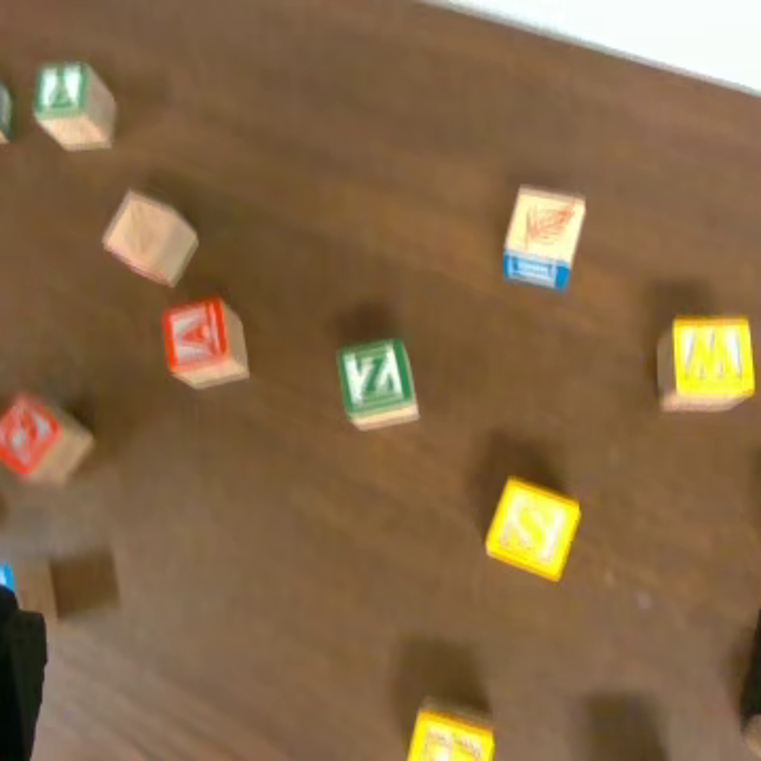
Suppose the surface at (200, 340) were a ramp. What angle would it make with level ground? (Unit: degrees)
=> 1 deg
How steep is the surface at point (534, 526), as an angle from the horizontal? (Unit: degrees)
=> 4 deg
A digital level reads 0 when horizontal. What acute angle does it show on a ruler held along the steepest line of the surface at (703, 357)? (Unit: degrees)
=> 4 deg
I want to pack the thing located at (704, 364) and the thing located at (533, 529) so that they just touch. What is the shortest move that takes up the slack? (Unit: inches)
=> 2.4 inches
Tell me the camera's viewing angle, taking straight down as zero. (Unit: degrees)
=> 16 deg
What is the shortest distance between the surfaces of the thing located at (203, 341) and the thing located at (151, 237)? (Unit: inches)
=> 1.1 inches
